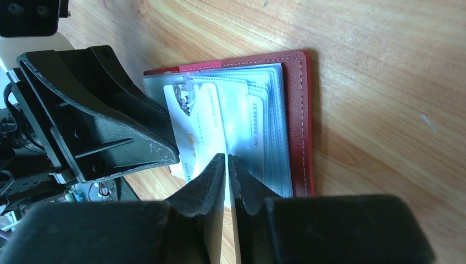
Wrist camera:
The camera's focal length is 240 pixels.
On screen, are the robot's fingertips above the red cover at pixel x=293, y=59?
no
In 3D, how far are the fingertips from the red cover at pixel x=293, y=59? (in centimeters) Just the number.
7.4
